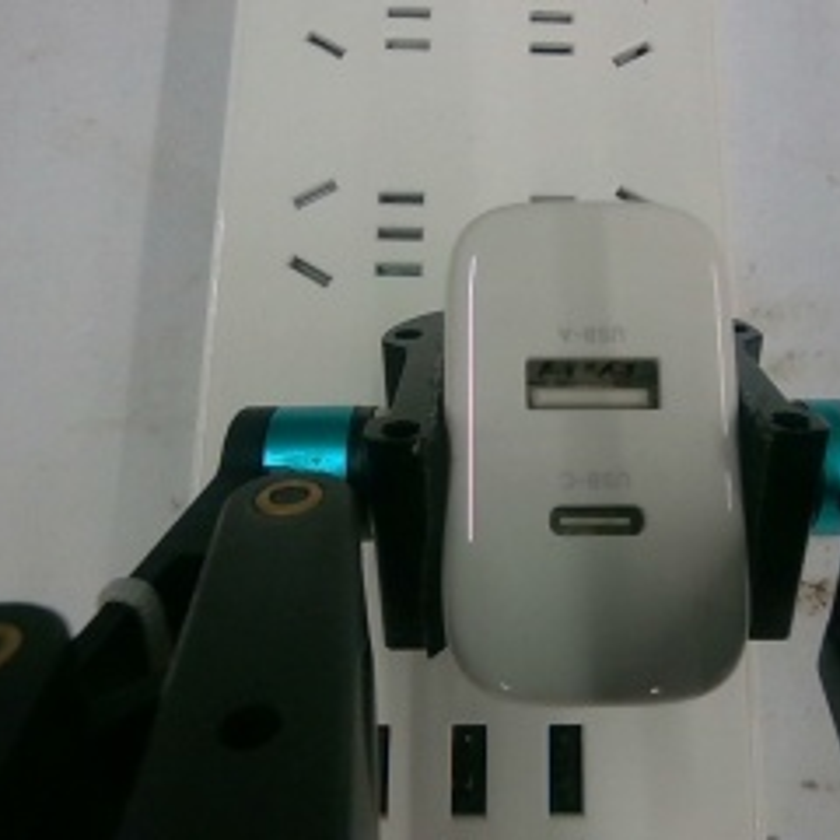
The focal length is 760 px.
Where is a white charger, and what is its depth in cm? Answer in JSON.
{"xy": [593, 533], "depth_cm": 8.7}
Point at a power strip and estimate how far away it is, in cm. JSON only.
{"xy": [425, 113], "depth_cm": 13.0}
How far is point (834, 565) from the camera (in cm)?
14.0
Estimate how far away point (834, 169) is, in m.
0.16
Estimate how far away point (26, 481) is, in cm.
14.3
